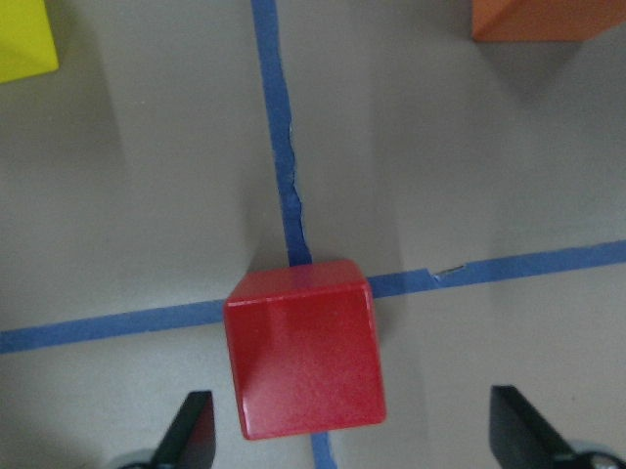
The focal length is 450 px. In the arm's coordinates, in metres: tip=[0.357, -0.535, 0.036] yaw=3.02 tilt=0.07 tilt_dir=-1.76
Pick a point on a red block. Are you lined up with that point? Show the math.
Red block: at (303, 344)
Where the gripper would land: (348, 398)
Offset right in the image ≈ -0.016 m
Offset up in the image ≈ 0.021 m
Image right, in the arm's axes = (cos(yaw), sin(yaw)) = (cos(3.02), sin(3.02)) = (-0.993, 0.121)
Image up, in the arm's axes = (-sin(yaw), cos(yaw)) = (-0.121, -0.993)
Move = offset right × image right + offset up × image up = -0.016 × (-0.993, 0.121) + 0.021 × (-0.121, -0.993) = (0.013, -0.023) m
Target = tip + move = (0.357, -0.535) + (0.013, -0.023) = (0.370, -0.558) m
Length of the move = √(0.013² + (-0.023)²) = 0.026 m
Lined up (within 0.02 m)? 0.026 ≥ 0.02, so no
